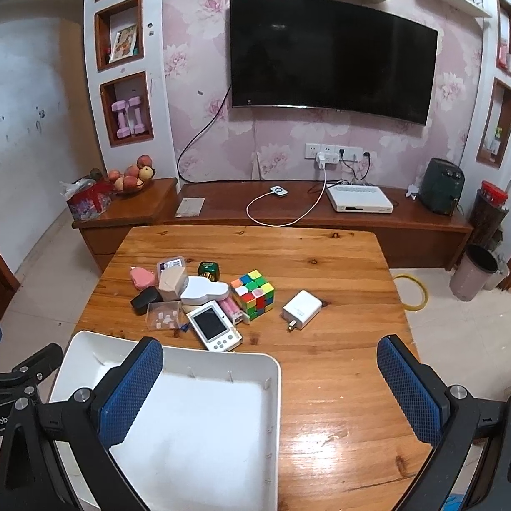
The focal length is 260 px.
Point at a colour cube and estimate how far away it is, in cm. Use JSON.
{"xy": [251, 291], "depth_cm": 41.2}
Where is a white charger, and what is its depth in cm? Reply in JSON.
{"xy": [302, 308], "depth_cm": 42.3}
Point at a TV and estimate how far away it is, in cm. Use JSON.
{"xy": [304, 52], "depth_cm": 89.3}
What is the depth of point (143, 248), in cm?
57.2
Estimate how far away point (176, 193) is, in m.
1.326
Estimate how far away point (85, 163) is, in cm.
205.5
